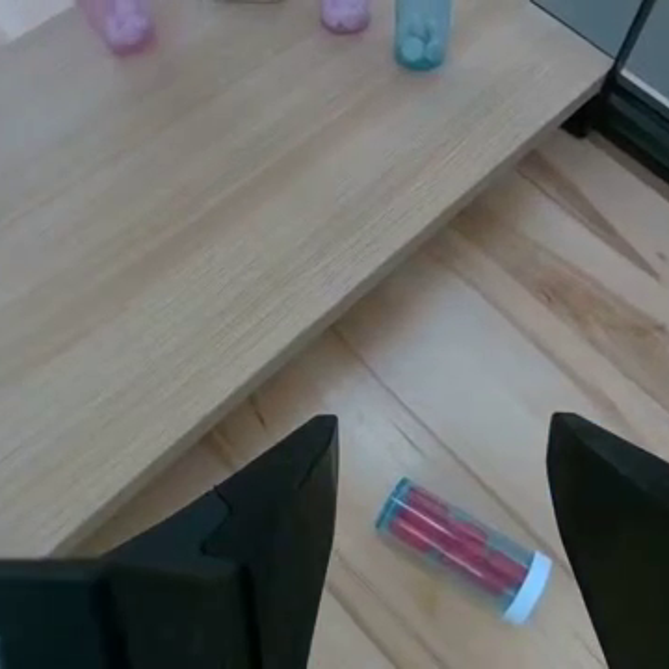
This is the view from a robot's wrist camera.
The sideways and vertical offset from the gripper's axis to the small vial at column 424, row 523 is 2 millimetres right and 89 millimetres down.
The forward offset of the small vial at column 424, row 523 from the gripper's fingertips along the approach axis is 92 millimetres.
